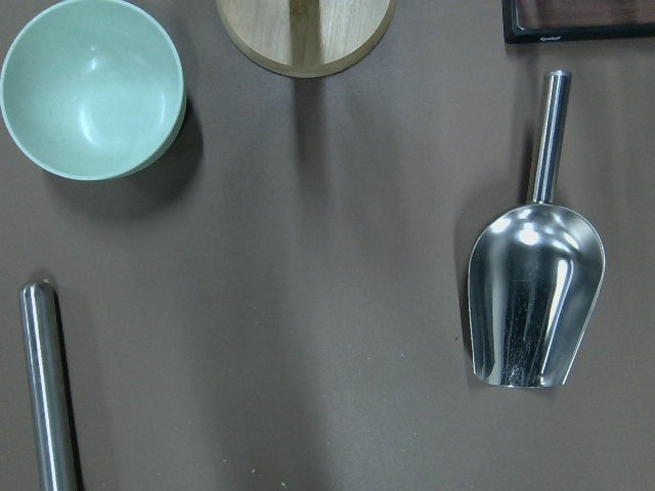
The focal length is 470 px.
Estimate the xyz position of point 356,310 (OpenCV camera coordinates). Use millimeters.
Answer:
(23, 54, 383)

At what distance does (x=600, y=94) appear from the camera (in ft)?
1.253

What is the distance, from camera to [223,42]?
39.2 centimetres

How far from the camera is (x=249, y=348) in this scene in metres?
0.384

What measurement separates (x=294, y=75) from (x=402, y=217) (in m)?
0.146

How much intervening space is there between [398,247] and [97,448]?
0.968 feet

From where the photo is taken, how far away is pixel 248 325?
38.5cm

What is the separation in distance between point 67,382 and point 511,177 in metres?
0.398

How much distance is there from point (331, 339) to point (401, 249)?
3.65 inches

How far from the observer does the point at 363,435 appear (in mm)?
380

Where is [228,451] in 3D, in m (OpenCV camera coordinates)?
(-0.081, 0.168, 0.382)

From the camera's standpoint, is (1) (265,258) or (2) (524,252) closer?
(2) (524,252)

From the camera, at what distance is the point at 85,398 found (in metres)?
0.386

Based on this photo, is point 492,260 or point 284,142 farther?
point 284,142

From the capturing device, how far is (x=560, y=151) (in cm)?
33.7

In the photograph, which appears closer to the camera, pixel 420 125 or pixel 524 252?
pixel 524 252

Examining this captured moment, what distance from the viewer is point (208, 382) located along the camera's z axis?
384mm

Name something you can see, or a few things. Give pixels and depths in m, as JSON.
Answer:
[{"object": "metal scoop", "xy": [534, 297], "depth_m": 0.352}]
